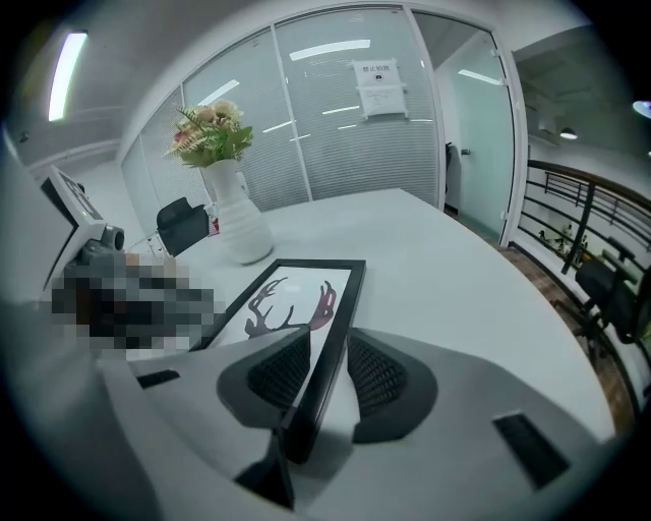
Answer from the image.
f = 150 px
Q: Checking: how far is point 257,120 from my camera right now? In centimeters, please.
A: Depth: 94.5 cm.
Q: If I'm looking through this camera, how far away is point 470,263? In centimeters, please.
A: 16.3 cm, roughly.
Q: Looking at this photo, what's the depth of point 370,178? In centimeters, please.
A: The camera is 112.1 cm from point 370,178.
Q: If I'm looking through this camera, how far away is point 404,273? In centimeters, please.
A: The depth is 18.0 cm.
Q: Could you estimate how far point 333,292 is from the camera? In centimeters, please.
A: Close to 16.6 cm.
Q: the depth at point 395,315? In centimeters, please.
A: Somewhere near 13.3 cm.
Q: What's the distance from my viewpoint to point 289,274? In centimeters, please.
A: Close to 21.5 cm.
